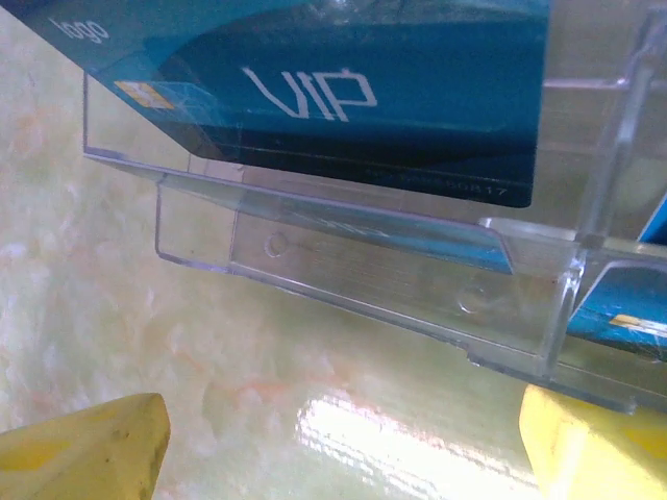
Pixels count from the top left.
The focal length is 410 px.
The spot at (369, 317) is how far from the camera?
Around 11.6 centimeters.

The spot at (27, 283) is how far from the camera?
Around 20.6 centimeters.

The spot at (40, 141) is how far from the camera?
Around 19.5 centimeters.

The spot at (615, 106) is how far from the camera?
Around 8.7 centimeters.

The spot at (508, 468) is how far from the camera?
Around 10.0 centimeters.

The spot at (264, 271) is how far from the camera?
Around 13.4 centimeters.

